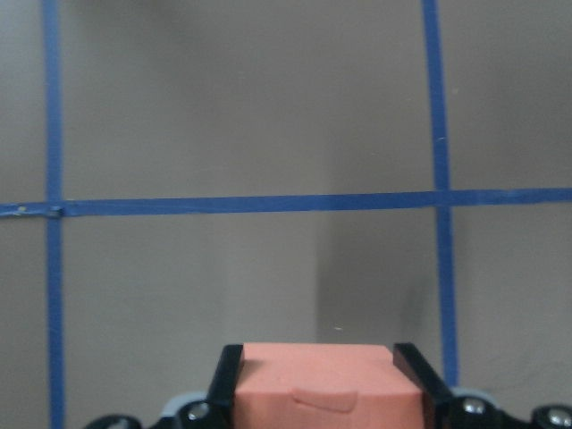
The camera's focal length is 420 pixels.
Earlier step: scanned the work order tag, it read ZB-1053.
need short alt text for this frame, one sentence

Wrist camera view of a plain grey surface marked with crossing lines.

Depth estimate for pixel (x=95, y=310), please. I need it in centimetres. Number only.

25

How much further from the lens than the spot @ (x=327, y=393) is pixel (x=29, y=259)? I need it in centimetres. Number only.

13

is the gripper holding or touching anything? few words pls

Unclear, salmon-pink piece between black parts

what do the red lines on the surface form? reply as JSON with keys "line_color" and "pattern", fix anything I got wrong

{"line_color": "blue, not red", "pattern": "crossing lines in a grid"}

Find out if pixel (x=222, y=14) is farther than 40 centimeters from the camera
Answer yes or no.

No

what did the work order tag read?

ZB-1053

